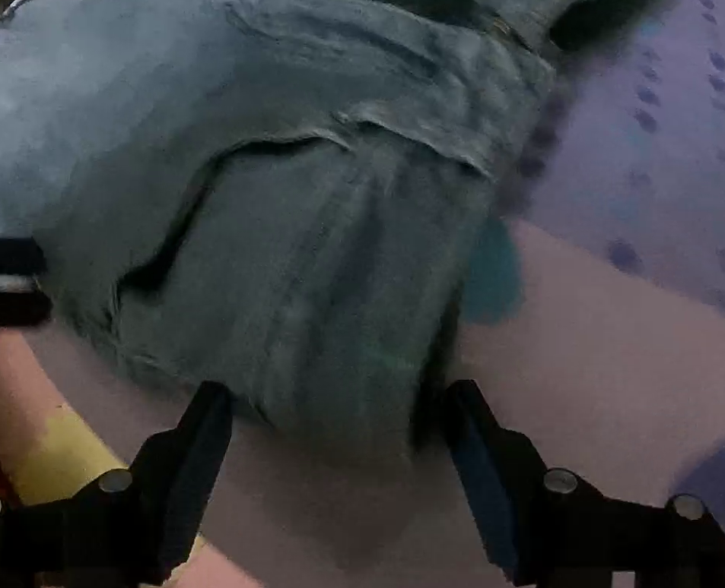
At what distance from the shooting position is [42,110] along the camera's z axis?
23.3 centimetres

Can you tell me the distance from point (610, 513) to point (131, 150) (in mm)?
219

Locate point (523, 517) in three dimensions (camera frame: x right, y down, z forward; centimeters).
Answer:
(2.8, 3.9, 7.1)

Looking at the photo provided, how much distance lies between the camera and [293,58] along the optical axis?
200 millimetres

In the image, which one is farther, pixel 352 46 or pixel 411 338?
pixel 352 46

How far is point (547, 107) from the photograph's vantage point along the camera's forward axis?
175 millimetres

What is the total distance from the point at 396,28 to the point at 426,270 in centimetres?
12.0

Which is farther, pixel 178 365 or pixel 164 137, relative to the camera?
pixel 164 137

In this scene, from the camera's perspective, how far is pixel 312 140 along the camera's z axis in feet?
0.536

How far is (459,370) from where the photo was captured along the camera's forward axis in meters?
0.133

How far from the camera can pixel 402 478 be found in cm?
12.2

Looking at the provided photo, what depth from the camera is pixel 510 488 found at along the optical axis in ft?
0.252

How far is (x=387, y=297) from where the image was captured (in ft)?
0.428

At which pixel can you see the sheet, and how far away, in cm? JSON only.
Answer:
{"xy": [688, 154], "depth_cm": 15.4}

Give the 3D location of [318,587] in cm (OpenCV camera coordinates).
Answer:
(-1.1, 8.1, 11.0)

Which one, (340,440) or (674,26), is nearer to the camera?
(340,440)

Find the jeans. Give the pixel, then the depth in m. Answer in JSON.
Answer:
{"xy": [247, 124], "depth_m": 0.176}

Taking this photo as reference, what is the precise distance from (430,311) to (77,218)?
0.155 m

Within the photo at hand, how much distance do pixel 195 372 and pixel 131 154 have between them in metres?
0.117
